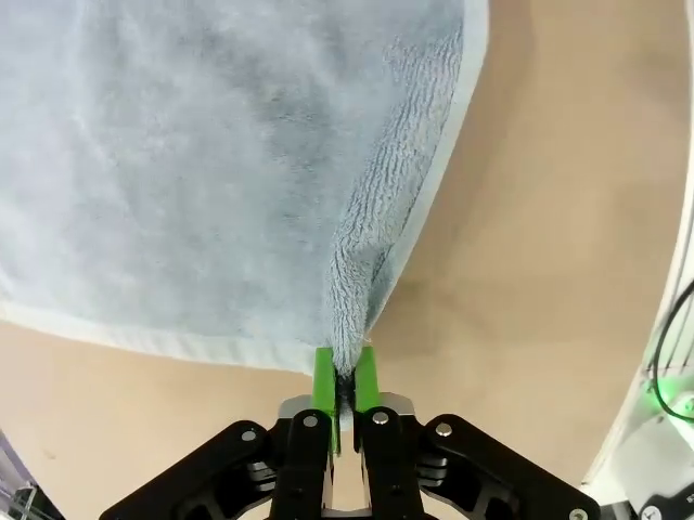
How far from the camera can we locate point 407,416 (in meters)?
0.109

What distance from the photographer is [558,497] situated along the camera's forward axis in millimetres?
70

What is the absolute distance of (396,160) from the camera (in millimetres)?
134

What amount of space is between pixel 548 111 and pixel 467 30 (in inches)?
1.80

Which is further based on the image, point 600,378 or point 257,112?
point 600,378

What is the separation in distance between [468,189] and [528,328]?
0.075 meters

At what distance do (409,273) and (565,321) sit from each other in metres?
0.083

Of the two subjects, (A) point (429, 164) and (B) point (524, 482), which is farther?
(A) point (429, 164)

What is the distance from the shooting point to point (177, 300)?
0.629 ft

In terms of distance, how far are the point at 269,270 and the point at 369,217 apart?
64 mm

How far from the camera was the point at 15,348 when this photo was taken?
0.238 metres

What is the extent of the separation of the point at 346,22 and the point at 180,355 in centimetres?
18.8

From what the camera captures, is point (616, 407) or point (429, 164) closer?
point (429, 164)

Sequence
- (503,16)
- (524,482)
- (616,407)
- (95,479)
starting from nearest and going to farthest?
(524,482)
(503,16)
(616,407)
(95,479)

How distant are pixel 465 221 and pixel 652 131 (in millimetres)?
100

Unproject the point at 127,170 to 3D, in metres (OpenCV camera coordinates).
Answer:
(-0.106, -0.047, 0.167)

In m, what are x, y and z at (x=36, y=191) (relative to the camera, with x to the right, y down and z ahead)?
(-0.182, -0.045, 0.178)

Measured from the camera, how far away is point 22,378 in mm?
253

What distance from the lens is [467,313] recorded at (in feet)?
0.573

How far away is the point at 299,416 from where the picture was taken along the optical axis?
104mm

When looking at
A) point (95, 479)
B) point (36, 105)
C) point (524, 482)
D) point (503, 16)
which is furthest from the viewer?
point (95, 479)

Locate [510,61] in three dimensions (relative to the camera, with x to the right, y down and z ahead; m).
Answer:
(0.065, -0.081, 0.130)

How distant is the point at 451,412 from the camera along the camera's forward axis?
19.8cm
